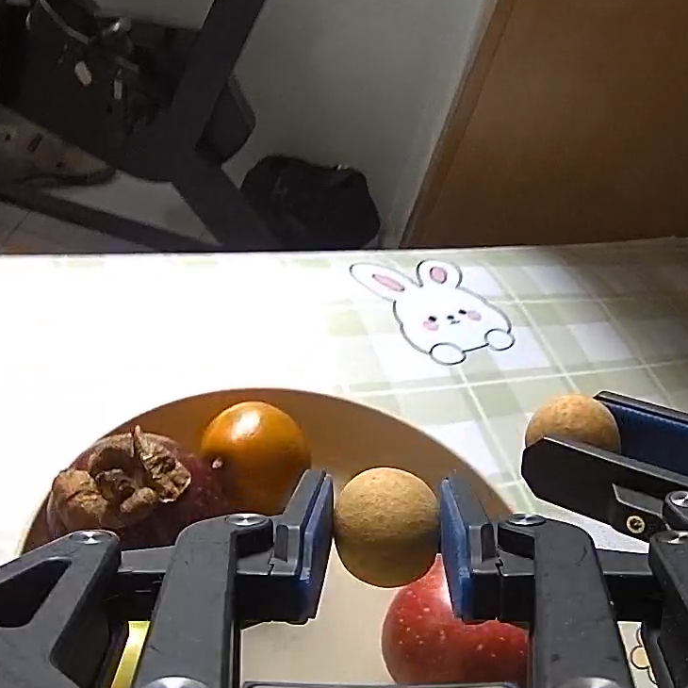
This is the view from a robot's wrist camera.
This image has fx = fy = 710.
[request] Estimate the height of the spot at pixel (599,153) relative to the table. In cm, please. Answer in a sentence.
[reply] Its height is 4.6cm.
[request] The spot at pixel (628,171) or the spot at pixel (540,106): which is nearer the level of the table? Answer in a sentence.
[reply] The spot at pixel (628,171) is lower.
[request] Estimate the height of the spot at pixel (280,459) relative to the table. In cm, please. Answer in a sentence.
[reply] Its height is 3.7cm.
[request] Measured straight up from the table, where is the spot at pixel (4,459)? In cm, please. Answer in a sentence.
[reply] Its height is 0.0cm.
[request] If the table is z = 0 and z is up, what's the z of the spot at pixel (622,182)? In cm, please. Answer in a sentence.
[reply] It's 2.8cm up.
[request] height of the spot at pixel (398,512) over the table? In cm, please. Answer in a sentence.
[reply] Its height is 12.1cm.
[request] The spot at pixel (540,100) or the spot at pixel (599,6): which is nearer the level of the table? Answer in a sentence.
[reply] It's the spot at pixel (540,100).
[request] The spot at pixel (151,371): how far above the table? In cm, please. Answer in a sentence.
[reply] Its height is 0.0cm.
